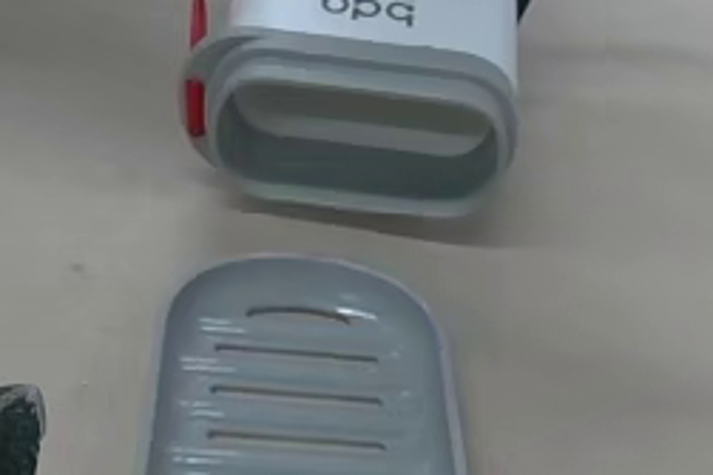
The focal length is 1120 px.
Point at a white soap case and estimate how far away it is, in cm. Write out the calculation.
Location: (367, 75)
Edges: (215, 26), (515, 48)
Size in pixels = √((515 - 215)² + (48 - 26)²) = 301 px
Actual size ≈ 6.2 cm
Distance = focal length · actual size / size in pixels = 1120 · 6.2 / 301 = 23.1 cm
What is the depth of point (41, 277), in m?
0.225
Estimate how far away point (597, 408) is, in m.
0.218
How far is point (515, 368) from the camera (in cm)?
22.4
